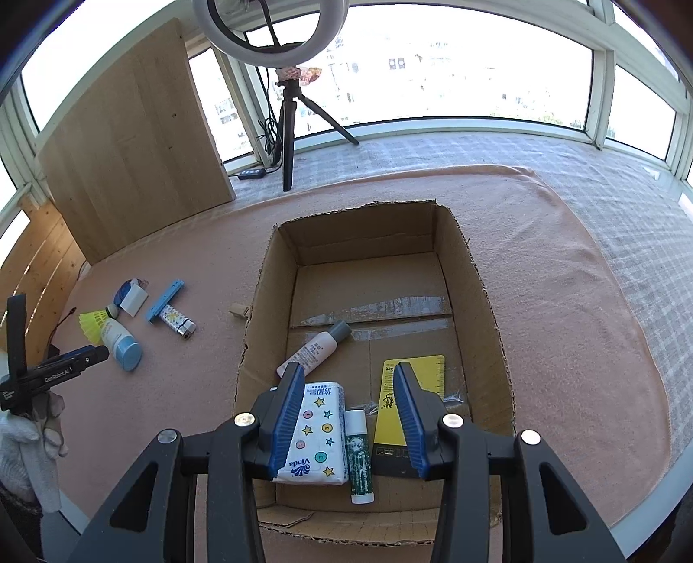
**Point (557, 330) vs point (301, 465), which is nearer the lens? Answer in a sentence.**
Of the two, point (557, 330) and point (301, 465), the one nearest the camera is point (301, 465).

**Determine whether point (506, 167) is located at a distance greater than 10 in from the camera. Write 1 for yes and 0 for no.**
1

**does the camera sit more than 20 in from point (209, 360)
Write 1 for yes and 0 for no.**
0

